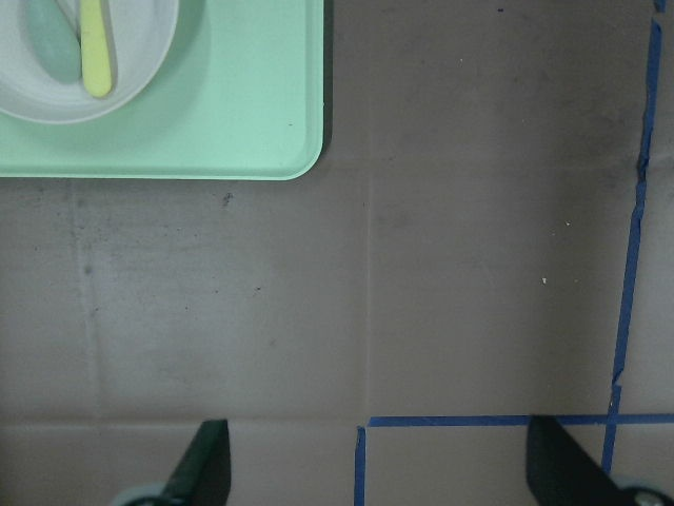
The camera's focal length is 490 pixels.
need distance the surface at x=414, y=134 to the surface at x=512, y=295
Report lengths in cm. about 16.9 centimetres
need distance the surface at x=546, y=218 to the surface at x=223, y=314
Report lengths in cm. about 29.6 centimetres
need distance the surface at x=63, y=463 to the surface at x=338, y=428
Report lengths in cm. about 26.7 centimetres
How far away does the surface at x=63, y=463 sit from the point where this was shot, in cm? about 46.9 centimetres
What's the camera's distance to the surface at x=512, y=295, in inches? about 17.3 inches
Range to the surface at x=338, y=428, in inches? about 18.3 inches
